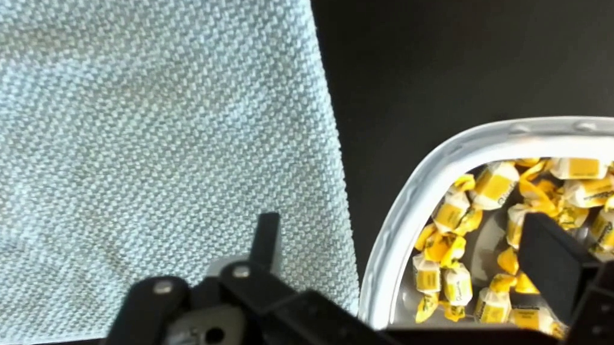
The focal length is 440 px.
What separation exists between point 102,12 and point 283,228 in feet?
0.447

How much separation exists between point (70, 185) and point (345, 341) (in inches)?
8.33

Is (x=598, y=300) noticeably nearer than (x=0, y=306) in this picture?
Yes

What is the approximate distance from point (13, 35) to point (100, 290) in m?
0.146

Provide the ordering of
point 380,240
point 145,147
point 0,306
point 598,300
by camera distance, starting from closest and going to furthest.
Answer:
1. point 598,300
2. point 380,240
3. point 145,147
4. point 0,306

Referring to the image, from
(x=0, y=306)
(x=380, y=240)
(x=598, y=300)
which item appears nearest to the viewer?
(x=598, y=300)

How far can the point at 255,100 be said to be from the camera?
0.217 metres

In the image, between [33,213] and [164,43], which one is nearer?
[164,43]

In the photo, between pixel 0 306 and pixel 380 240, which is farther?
pixel 0 306

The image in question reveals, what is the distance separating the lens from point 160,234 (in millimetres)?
250

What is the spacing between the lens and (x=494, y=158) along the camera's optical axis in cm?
19.3

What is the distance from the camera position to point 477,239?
0.235 meters

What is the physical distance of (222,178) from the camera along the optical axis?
0.233m

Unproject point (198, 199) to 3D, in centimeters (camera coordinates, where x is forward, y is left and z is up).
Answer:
(23.9, 5.8, -1.5)

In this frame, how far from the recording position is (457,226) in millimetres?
222

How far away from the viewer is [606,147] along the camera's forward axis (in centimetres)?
18.5

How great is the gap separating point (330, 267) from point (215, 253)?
66 millimetres

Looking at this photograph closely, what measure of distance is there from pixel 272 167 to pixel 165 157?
55mm

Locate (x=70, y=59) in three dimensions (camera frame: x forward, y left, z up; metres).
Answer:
(0.218, 0.113, 0.054)

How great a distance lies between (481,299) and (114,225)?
21.1cm

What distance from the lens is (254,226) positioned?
0.244 m

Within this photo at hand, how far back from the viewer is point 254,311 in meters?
0.099

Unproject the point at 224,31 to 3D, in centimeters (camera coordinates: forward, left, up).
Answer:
(20.7, 3.8, 6.5)
